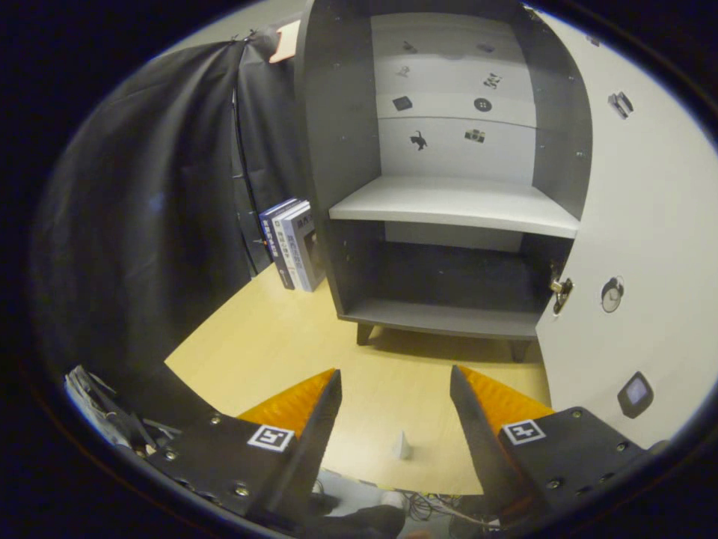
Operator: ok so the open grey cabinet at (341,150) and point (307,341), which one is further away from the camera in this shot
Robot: Point (307,341)
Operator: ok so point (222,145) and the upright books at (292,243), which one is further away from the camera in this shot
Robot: Point (222,145)
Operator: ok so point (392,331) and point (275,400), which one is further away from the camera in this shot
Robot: Point (392,331)
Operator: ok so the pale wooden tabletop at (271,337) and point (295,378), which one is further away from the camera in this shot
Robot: The pale wooden tabletop at (271,337)
